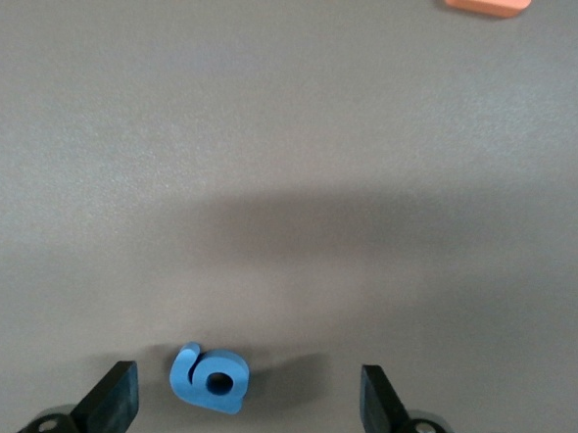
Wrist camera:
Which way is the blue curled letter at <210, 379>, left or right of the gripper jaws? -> left
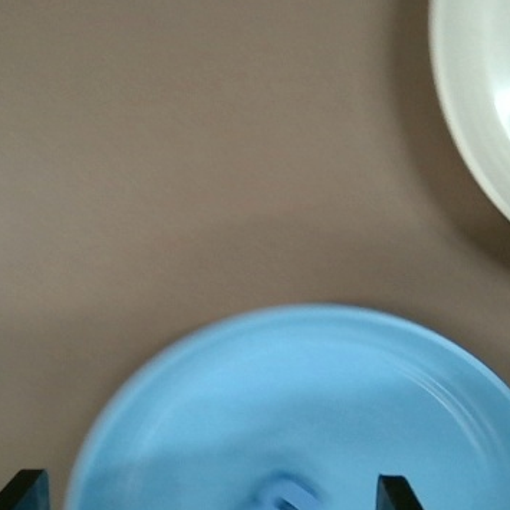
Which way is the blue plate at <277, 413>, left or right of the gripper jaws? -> right
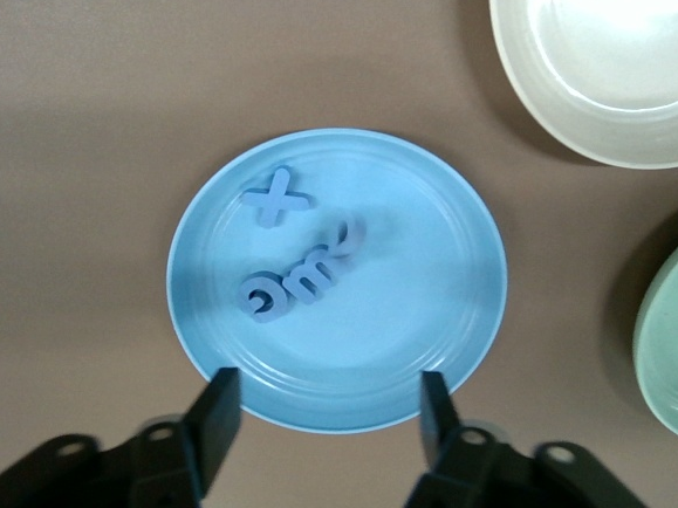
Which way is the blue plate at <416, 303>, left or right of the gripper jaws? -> right
